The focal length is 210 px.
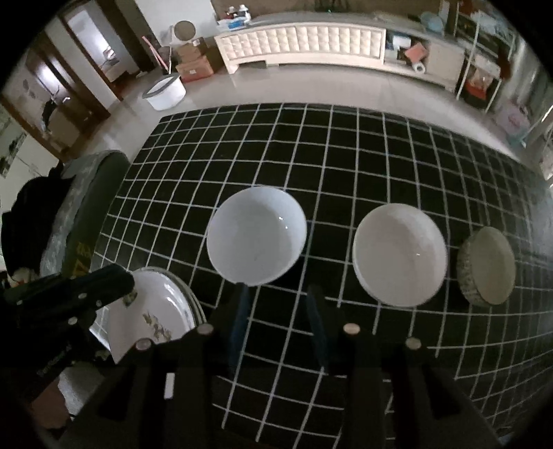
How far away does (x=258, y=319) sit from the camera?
23.7 cm

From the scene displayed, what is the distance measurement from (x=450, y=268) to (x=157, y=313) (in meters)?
0.41

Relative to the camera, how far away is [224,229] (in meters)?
0.25

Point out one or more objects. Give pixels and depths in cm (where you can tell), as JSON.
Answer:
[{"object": "small speckled bowl", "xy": [487, 266]}, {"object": "large white bowl", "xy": [258, 240], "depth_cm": 25.4}]

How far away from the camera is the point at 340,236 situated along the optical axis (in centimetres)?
25.4

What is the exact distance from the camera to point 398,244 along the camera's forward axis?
0.21 metres

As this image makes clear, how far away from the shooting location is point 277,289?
0.24 metres

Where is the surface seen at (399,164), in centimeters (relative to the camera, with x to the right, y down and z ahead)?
(18.6, -10.8, 27.4)

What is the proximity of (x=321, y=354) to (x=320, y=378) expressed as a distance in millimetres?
170

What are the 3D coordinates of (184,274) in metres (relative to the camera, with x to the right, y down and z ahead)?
(-0.133, 0.056, 0.274)

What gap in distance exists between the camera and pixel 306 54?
3.383 ft

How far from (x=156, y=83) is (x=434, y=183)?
191.7 cm

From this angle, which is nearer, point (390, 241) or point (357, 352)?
point (357, 352)

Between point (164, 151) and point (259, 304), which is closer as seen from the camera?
point (259, 304)

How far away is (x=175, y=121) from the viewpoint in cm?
42.2

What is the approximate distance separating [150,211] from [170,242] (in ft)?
0.29

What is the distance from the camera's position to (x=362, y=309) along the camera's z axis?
219 mm
